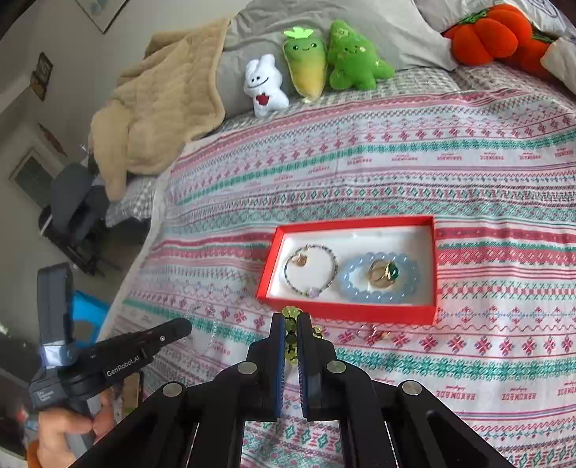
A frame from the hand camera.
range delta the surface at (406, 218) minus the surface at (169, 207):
-16 inches
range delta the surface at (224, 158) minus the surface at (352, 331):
13 inches
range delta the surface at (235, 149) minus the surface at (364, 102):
5 inches
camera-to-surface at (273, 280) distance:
11 inches
